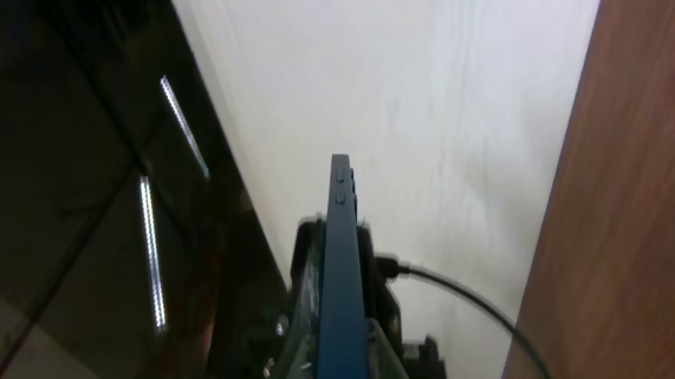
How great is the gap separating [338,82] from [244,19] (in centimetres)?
10.3

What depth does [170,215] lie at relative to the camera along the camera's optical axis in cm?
176.8

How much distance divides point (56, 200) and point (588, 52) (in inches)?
62.37

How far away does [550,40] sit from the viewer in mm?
370

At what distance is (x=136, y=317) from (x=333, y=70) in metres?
1.618

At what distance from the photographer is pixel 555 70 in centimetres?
38.9

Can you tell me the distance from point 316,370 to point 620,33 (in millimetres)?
405

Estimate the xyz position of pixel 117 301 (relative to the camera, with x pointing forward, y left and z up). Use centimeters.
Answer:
(154.0, 87.5, -44.8)

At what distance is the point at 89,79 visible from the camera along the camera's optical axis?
147.7 cm

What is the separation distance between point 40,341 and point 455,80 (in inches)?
61.80

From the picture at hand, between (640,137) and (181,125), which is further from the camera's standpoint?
(181,125)

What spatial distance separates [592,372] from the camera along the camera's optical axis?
45.5cm

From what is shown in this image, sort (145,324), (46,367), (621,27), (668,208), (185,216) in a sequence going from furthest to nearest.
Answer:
(185,216) > (145,324) > (46,367) > (621,27) > (668,208)

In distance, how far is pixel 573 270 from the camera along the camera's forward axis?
46.4cm

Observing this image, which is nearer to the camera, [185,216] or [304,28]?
[304,28]

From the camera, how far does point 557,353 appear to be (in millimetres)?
541

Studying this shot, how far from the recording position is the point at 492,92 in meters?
0.402

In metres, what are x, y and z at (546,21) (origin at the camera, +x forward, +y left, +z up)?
(0.358, -0.200, 0.160)

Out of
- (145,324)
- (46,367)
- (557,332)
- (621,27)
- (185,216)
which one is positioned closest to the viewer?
(621,27)

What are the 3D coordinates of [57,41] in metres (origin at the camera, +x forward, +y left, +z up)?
(1.381, 0.988, 0.522)

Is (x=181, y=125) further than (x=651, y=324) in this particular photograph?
Yes

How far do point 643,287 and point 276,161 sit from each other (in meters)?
0.390

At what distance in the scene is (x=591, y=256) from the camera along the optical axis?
16.63 inches
